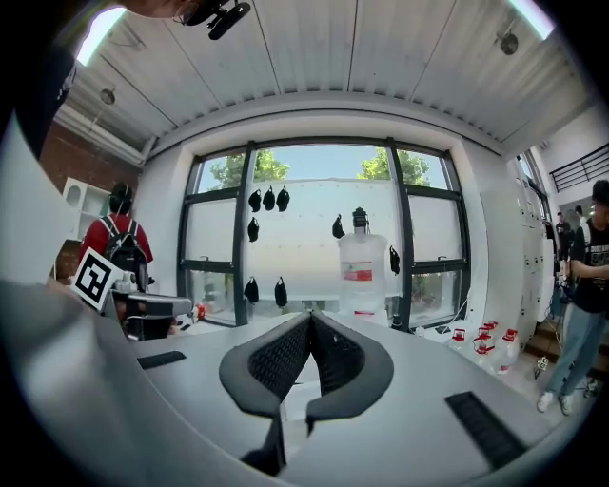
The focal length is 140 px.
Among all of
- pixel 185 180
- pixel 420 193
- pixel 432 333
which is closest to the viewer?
pixel 432 333

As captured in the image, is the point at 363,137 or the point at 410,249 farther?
the point at 363,137

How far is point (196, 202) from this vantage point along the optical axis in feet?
5.018

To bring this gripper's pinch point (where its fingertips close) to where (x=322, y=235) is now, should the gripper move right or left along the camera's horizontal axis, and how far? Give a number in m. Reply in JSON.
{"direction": "right", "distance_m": 0.120}

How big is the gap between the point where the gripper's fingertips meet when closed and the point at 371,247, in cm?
69.1

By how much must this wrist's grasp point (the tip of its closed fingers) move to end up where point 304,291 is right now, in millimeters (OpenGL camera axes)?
(-48, -417, -1259)

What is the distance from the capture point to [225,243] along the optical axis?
143.3 cm

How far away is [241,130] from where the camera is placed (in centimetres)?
131.7

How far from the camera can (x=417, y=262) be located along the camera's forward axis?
4.051ft

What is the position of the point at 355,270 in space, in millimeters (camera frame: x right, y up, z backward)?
(232, -140, -721)

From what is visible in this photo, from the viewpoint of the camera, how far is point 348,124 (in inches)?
49.71

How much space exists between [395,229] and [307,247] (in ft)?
3.000

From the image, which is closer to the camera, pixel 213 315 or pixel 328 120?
pixel 328 120

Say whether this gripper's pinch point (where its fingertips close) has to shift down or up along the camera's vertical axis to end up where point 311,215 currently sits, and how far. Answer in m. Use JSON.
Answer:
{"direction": "up", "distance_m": 0.336}

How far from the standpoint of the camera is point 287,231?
4.705 feet

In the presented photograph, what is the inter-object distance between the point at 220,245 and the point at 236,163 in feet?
3.496

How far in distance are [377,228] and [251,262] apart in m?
1.331

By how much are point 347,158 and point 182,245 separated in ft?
7.512

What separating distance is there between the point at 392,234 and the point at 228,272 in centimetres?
174.0

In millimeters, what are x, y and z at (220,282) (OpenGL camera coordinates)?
(-1024, -448, -1447)

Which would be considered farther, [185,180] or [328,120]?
[185,180]

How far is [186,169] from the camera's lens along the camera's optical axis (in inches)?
58.93

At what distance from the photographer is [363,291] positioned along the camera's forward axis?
69.3cm

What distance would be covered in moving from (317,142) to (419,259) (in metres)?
1.713

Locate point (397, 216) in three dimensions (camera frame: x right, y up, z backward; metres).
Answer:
(0.900, 0.283, -1.352)

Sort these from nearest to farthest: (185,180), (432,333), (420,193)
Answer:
(432,333), (420,193), (185,180)

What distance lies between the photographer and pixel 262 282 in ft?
4.612
